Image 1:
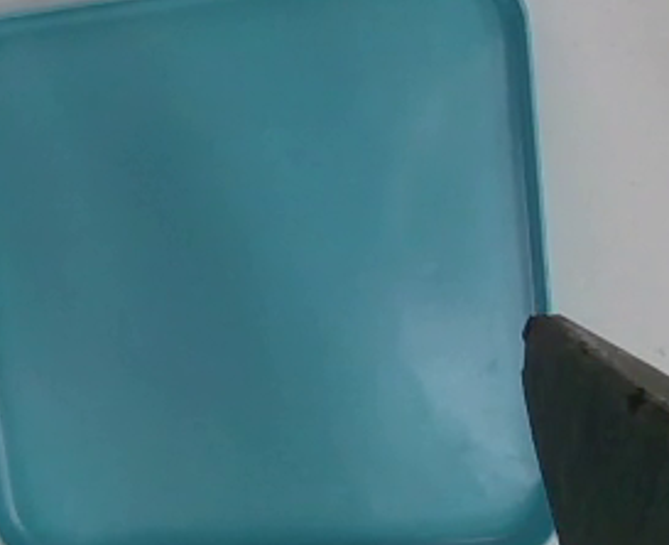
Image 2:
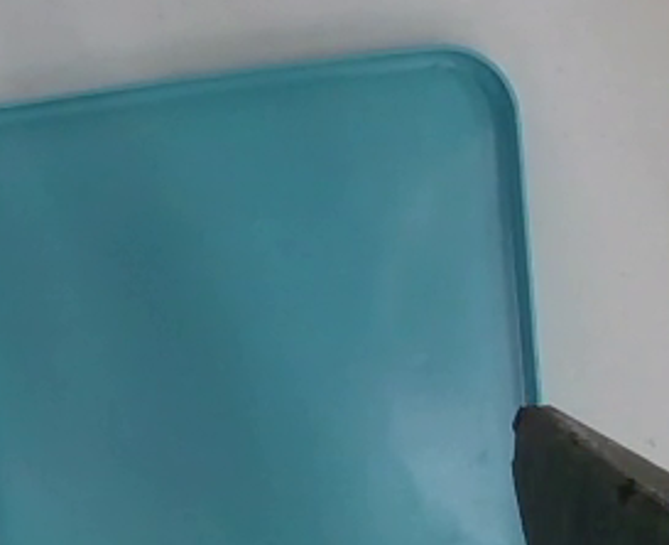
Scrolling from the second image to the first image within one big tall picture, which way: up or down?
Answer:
down
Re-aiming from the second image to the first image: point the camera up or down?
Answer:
down
